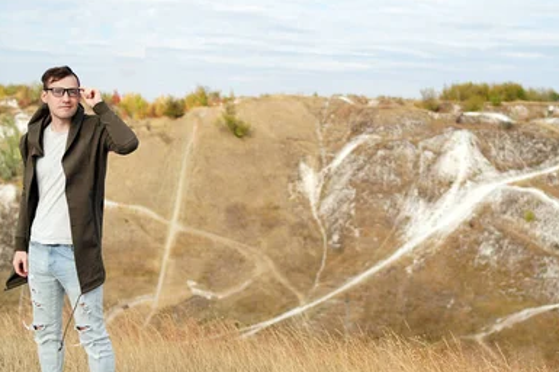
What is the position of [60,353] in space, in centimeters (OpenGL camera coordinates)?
(-177, -135, -555)

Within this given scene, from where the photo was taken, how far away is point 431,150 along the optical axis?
65.6ft

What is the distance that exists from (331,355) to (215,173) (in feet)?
42.8

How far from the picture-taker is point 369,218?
18930mm

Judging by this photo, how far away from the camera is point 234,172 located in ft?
66.5

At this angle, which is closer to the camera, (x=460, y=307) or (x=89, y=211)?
(x=89, y=211)

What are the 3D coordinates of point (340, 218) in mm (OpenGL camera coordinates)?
(1706, -912, -19196)

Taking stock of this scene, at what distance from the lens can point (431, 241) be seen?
17762 mm

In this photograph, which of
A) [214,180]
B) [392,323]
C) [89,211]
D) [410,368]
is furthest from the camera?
[214,180]

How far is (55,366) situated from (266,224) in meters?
13.6

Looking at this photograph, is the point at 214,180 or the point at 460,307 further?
the point at 214,180

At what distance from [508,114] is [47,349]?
69.1 feet

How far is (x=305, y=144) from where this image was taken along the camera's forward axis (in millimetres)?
21533

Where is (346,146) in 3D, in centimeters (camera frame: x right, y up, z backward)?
(206, 123, -2116)

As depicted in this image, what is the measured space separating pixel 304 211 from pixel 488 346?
6.64m

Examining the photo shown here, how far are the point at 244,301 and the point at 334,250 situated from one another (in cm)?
302

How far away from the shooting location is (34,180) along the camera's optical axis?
5.35 meters

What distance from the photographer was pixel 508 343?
49.5 ft

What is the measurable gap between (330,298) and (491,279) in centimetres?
392

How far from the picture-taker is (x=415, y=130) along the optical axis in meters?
20.9

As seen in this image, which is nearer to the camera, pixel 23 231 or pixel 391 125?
pixel 23 231

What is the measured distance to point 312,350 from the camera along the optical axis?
24.7ft

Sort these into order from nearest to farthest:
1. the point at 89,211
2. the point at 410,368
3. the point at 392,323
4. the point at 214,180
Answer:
1. the point at 89,211
2. the point at 410,368
3. the point at 392,323
4. the point at 214,180
